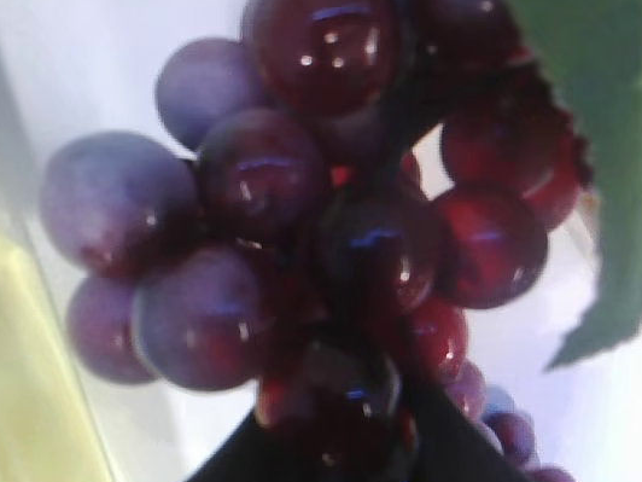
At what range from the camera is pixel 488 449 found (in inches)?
3.25

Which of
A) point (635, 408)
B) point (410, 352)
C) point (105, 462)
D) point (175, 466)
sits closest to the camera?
point (410, 352)

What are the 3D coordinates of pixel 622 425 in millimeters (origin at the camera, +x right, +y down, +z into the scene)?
(115, 70, 225)

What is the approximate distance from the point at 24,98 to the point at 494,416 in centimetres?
14.7

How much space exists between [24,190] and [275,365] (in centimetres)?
9.5

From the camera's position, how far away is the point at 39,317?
0.444ft

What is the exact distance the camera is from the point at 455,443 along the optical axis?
0.083m

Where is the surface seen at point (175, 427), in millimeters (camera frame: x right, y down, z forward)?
(-45, 57, 186)

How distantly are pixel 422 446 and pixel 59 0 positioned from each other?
118mm

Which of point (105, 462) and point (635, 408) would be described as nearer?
point (105, 462)

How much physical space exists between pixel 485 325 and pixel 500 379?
25mm

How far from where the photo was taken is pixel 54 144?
14.4 centimetres

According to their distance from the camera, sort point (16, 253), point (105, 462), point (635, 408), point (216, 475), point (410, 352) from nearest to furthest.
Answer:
point (216, 475), point (410, 352), point (16, 253), point (105, 462), point (635, 408)

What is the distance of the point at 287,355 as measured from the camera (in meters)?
0.085

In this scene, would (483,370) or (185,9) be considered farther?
(483,370)

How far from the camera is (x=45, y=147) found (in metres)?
0.144

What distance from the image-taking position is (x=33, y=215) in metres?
0.151

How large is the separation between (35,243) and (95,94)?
0.136 ft

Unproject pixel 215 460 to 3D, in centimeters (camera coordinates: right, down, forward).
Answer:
(-1.4, 3.0, 8.1)

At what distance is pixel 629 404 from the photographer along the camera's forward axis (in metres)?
0.220

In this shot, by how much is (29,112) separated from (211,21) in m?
0.047

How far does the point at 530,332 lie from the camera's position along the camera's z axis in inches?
7.73

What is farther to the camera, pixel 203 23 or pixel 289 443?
pixel 203 23
